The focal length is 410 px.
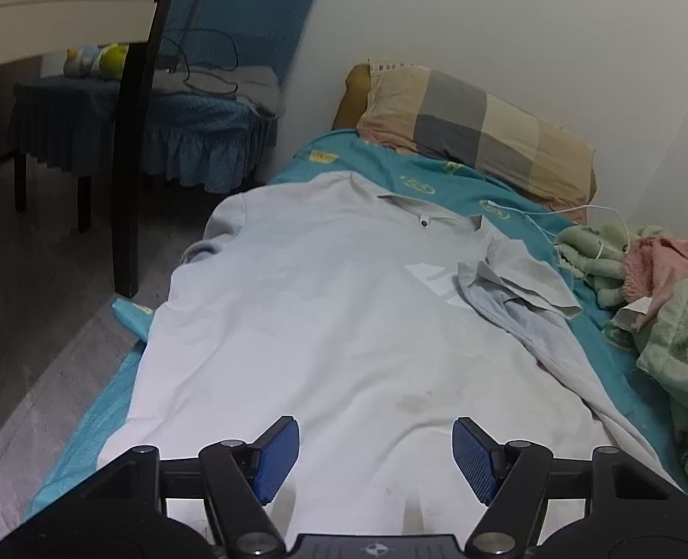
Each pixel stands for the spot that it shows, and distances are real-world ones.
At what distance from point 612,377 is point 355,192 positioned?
1.479 feet

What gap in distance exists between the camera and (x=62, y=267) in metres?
0.889

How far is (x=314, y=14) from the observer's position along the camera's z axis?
1121 millimetres

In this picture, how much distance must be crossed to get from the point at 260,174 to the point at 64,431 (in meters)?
1.098

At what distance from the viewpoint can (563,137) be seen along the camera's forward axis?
104.7cm

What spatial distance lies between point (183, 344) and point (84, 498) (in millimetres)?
226

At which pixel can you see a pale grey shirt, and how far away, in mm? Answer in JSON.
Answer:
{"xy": [330, 330], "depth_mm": 324}

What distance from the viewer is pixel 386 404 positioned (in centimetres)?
27.2

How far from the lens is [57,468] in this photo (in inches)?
7.90

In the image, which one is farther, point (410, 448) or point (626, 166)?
point (626, 166)

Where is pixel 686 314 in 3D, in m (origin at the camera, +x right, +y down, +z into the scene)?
(0.480, 0.033, 0.419)

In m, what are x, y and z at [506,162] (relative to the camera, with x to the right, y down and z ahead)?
(0.423, -0.321, 0.986)

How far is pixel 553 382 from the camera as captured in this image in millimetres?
361

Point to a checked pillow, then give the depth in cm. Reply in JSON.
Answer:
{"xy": [477, 124], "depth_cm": 99.0}

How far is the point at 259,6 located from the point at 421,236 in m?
1.056

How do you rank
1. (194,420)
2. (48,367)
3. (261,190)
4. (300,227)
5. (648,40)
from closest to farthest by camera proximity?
(194,420) → (300,227) → (261,190) → (48,367) → (648,40)

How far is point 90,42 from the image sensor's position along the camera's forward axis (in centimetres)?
43.3

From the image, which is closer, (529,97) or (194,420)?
(194,420)

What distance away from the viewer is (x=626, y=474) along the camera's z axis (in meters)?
0.070
